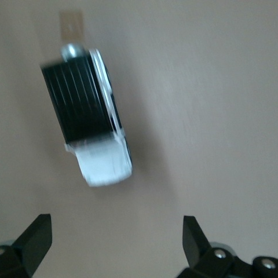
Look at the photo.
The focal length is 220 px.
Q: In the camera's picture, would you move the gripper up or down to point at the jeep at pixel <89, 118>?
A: The gripper should go up.
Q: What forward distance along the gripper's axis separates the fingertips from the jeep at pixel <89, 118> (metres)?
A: Approximately 0.029 metres.
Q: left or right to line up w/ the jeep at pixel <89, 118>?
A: My answer: left.
